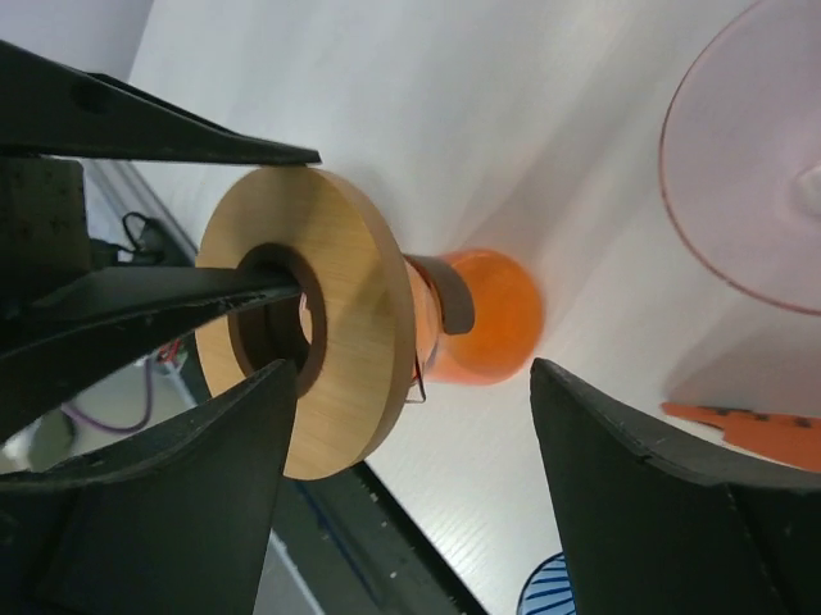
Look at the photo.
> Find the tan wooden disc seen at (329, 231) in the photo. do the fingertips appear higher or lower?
The fingertips are lower in the photo.
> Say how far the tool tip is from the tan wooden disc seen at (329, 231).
About 5.6 cm straight-line.
